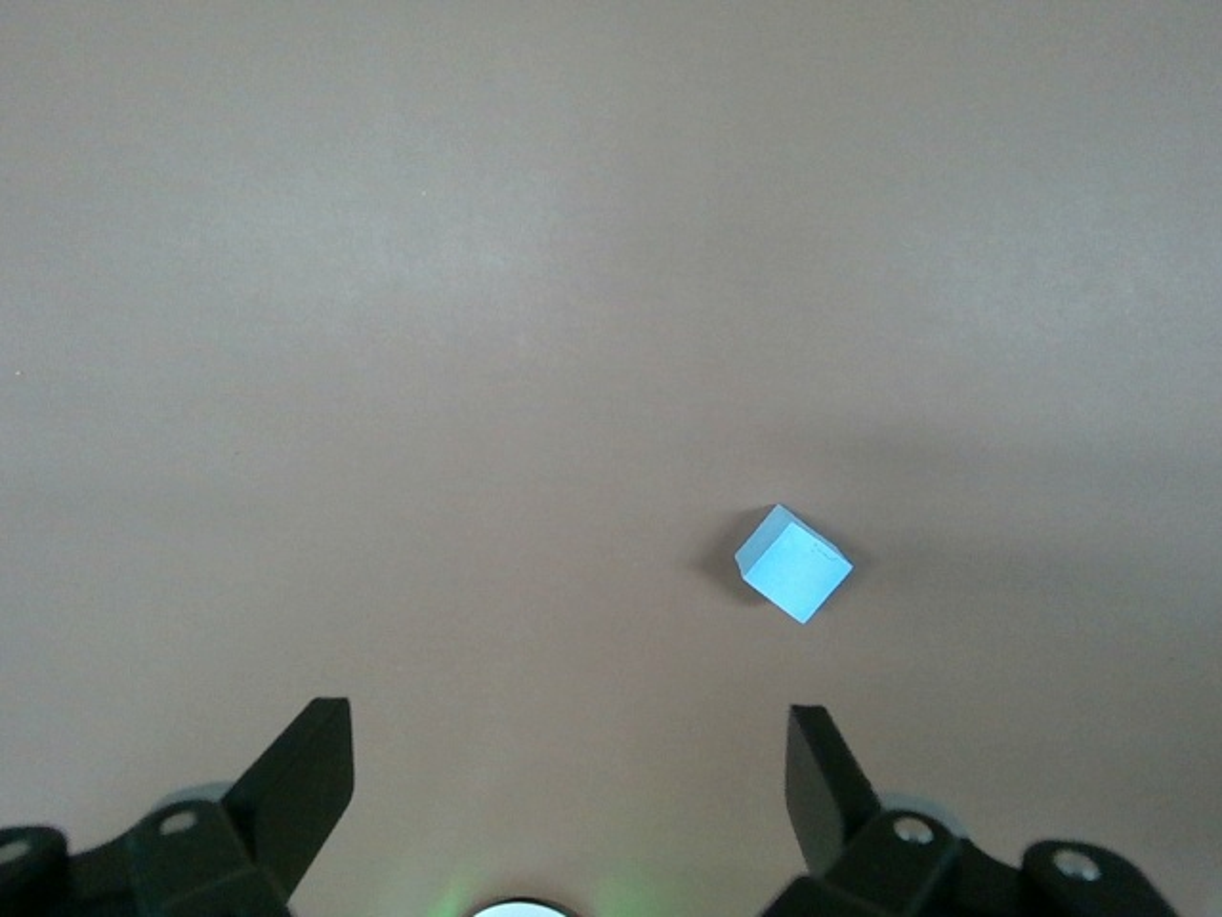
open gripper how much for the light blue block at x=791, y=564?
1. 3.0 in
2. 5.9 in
1.
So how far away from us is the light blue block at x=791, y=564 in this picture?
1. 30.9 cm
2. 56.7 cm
2.
